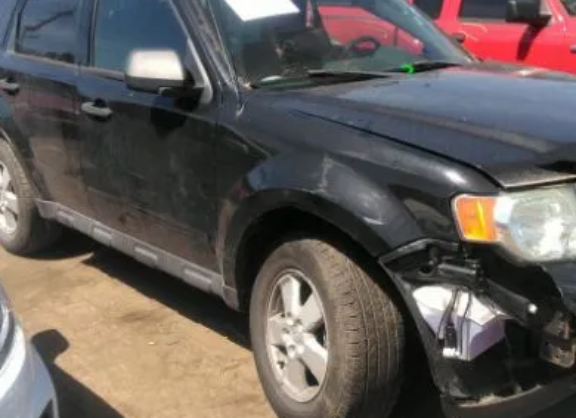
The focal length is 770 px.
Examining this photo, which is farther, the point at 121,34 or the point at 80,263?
the point at 80,263

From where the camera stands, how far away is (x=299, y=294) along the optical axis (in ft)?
9.52

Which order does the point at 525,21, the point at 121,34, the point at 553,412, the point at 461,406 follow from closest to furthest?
the point at 461,406, the point at 553,412, the point at 121,34, the point at 525,21

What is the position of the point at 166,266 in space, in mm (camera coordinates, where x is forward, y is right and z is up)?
(3644, -566, -268)

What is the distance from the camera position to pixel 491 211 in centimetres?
229

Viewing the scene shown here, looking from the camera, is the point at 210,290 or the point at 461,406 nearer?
the point at 461,406

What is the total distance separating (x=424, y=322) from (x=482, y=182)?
0.48 m

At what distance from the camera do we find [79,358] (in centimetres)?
378

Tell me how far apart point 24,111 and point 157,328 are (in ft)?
4.92

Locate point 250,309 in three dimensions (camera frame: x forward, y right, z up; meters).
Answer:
(3.18, -0.15, -0.41)

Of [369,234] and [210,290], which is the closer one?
[369,234]

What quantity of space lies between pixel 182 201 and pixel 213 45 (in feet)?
2.28

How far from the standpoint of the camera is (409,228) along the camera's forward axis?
242 centimetres

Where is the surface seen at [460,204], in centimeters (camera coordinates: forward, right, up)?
(232, 53, 1)

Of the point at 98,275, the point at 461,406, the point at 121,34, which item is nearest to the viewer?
the point at 461,406

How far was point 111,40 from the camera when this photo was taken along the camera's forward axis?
3.83 meters

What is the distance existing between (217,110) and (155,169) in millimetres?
531

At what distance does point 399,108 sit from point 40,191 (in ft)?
8.75

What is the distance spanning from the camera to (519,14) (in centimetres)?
611

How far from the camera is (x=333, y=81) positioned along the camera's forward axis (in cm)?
320

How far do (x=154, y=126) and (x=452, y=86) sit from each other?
1.33 metres

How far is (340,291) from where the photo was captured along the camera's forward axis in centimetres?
265

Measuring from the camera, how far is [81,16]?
13.2 feet
